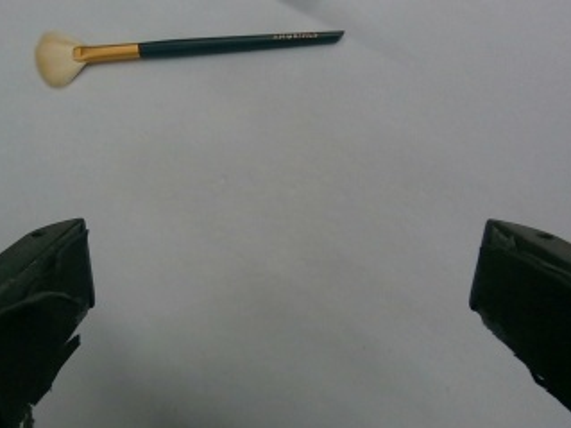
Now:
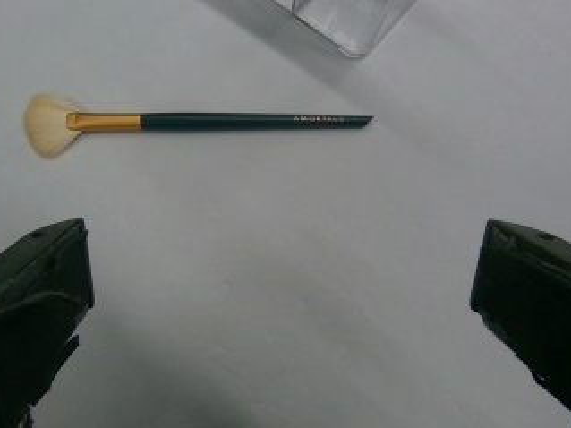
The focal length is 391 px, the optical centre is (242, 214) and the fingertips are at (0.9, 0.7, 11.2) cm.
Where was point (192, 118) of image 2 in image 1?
[184, 43]
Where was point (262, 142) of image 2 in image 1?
[247, 61]
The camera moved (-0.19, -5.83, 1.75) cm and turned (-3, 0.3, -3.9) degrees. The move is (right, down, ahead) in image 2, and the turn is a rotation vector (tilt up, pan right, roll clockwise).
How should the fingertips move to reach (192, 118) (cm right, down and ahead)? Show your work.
Same point in image 1: (184, 43)
Lens distortion: small
Without the rotation = (184, 43) rotated by (3, -0.3, 3.9) degrees = (193, 14)
Disparity in y = 14 - 118 = -104 px
Pixels from centre = 14 - 214 = -200 px
Depth = (focal length * move down - pixels from centre * move ahead) / disparity = (391 * (-5.83) - (-200) * 1.75) / (-104) = (-2279.53 - (-350)) / (-104) = -1929.53 / (-104) = 18.6 cm
Right of the camera = (x - centre x) * depth / focal length = (192 - 242) * 18.6 / 391 = -2.4 cm
Down from the camera = (y - centre y) * depth / focal length = (118 - 214) * 18.6 / 391 = -4.6 cm
From the fingertips = (right, down, depth) - fingertips = (-2.4, -4.6, 18.6) - (0.9, 0.7, 11.2) = (-3.3, -5.3, 7.4) cm
Between the fingers? no
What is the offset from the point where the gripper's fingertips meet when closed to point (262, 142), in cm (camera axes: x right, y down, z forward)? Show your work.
Same point in image 1: (247, 61)
Lens distortion: small
Without the rotation = (247, 61) rotated by (3, -0.3, 3.9) degrees = (256, 38)
Disparity in y = 38 - 142 = -104 px
Pixels from centre = 38 - 214 = -176 px
Depth = (focal length * move down - pixels from centre * move ahead) / disparity = (391 * (-5.83) - (-176) * 1.75) / (-104) = (-2279.53 - (-308)) / (-104) = -1971.53 / (-104) = 19.0 cm
Right of the camera = (x - centre x) * depth / focal length = (262 - 242) * 19.0 / 391 = 1.0 cm
Down from the camera = (y - centre y) * depth / focal length = (142 - 214) * 19.0 / 391 = -3.5 cm
From the fingertips = (right, down, depth) - fingertips = (1.0, -3.5, 19.0) - (0.9, 0.7, 11.2) = (0.1, -4.2, 7.8) cm
Between the fingers? no
